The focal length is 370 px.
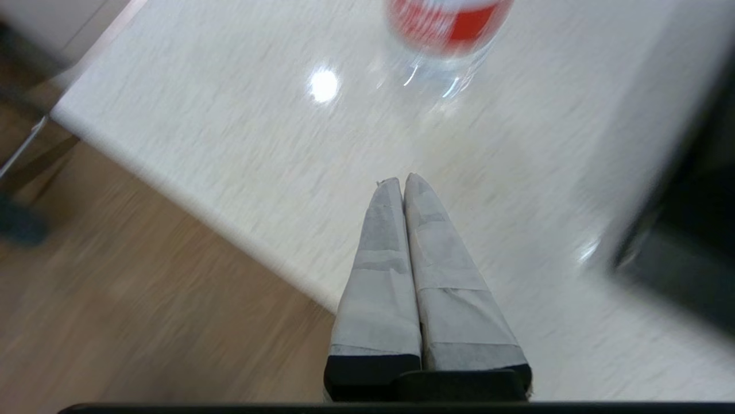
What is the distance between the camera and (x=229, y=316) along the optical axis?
1.039 metres

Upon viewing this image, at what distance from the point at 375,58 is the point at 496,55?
0.280 ft

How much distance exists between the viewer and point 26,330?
1064mm

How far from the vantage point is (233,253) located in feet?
3.585

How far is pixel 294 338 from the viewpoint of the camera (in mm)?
1046

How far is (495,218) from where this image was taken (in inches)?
9.38

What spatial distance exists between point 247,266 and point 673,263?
1.021 meters

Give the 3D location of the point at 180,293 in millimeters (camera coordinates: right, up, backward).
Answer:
(-531, -232, -1048)

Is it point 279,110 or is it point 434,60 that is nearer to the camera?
point 434,60

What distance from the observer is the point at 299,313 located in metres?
1.064

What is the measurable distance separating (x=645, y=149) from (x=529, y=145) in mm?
76

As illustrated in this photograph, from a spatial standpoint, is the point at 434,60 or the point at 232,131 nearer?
the point at 434,60

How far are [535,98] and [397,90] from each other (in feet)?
0.309

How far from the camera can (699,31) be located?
10.48 inches

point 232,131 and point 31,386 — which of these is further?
point 31,386

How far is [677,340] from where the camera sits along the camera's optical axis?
0.728 feet

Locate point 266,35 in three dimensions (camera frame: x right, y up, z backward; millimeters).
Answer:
(-76, 127, -273)
